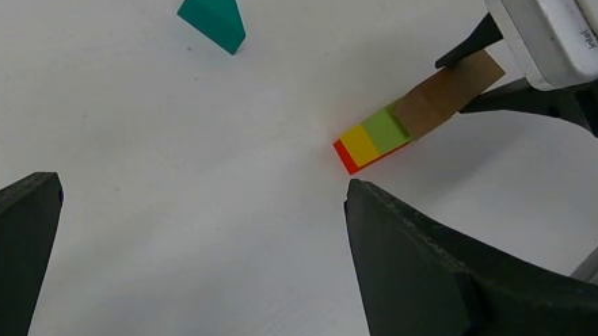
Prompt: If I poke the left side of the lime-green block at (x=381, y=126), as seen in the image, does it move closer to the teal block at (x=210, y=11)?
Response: no

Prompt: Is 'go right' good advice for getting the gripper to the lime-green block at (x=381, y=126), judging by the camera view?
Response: yes

